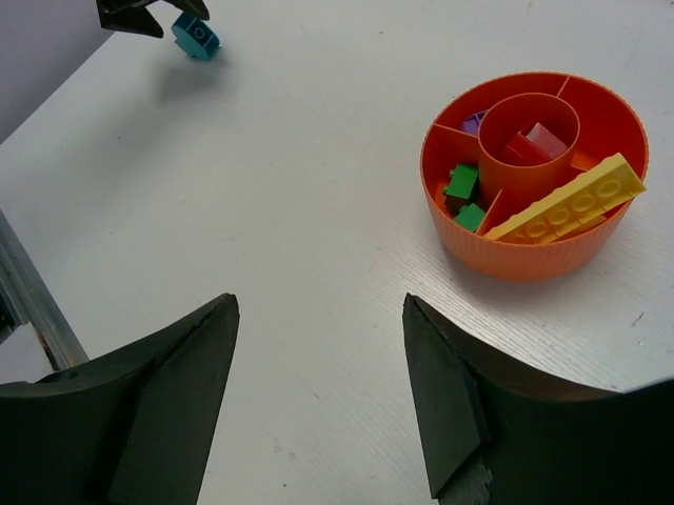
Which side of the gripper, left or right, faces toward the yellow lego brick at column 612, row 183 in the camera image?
right

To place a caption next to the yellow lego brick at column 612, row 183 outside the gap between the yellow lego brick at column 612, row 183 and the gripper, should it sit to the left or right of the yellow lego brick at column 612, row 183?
right

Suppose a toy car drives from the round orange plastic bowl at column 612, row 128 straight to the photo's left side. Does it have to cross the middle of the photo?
yes

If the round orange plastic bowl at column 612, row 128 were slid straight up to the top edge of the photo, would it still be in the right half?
yes

